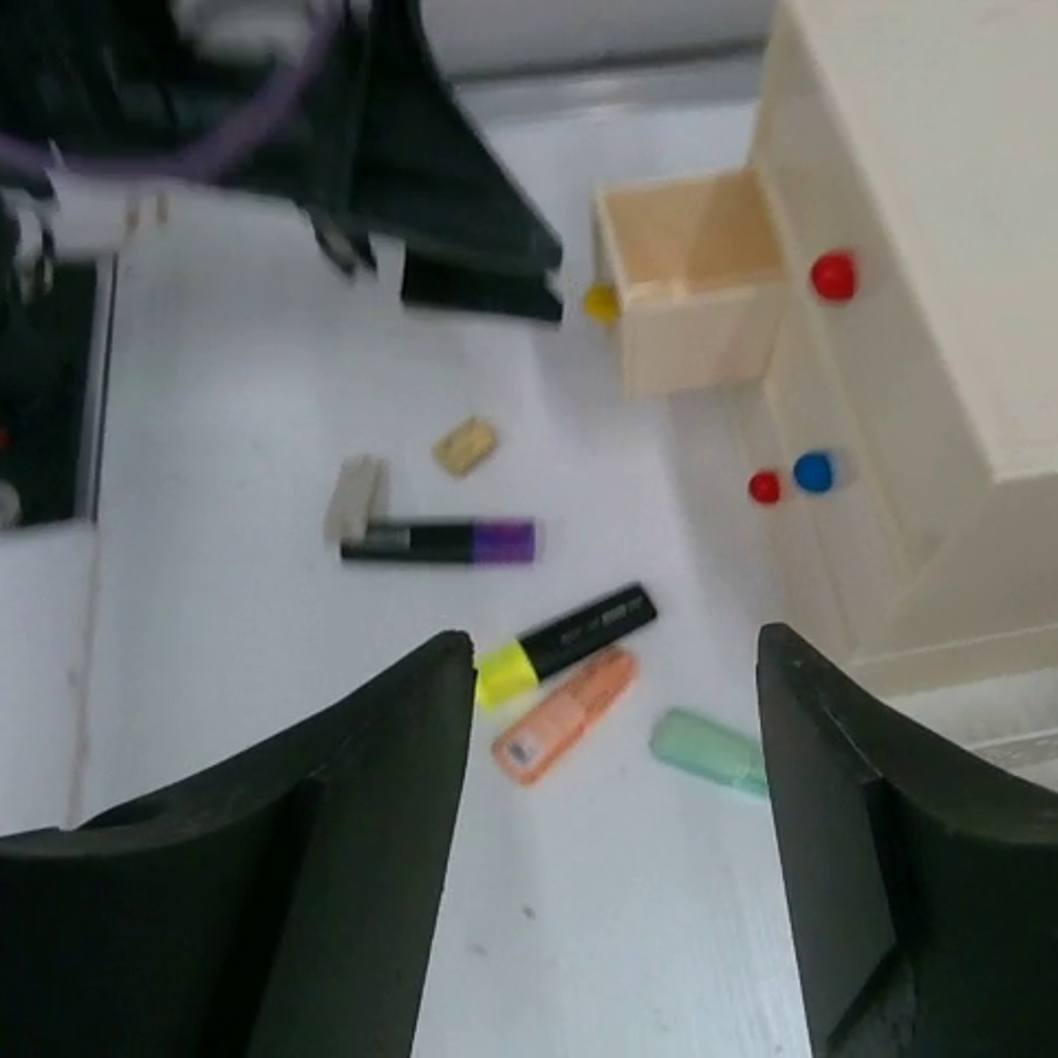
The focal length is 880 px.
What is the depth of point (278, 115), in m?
0.30
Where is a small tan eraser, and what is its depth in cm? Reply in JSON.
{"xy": [472, 441], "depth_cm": 50.1}
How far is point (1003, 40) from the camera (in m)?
0.32
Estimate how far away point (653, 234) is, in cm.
42.2
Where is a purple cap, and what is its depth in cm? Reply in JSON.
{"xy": [501, 541], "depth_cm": 47.1}
